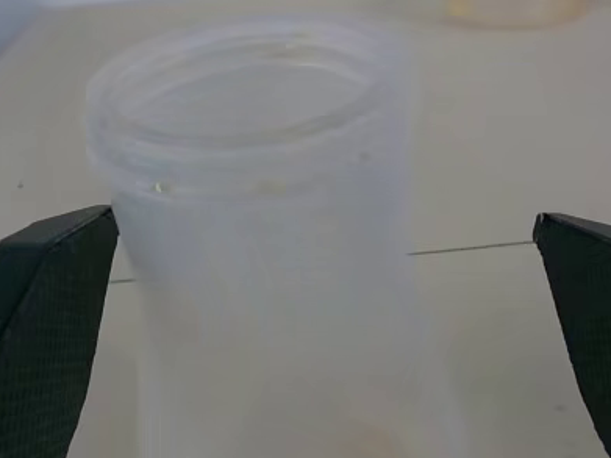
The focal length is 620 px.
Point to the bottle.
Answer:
(263, 286)

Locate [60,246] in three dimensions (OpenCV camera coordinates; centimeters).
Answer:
(-3.0, 0.2, 7.5)

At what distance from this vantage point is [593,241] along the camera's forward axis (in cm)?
8.7

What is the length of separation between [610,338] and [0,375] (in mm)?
73

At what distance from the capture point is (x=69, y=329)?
76 millimetres

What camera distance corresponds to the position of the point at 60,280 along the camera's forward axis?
74mm

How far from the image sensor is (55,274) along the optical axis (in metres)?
0.073

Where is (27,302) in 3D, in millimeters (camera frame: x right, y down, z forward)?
(-30, 8, 65)

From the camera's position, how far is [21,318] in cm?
6.4

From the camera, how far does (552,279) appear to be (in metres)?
0.101

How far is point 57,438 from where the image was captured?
7.3cm

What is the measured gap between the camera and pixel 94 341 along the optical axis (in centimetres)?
8.6
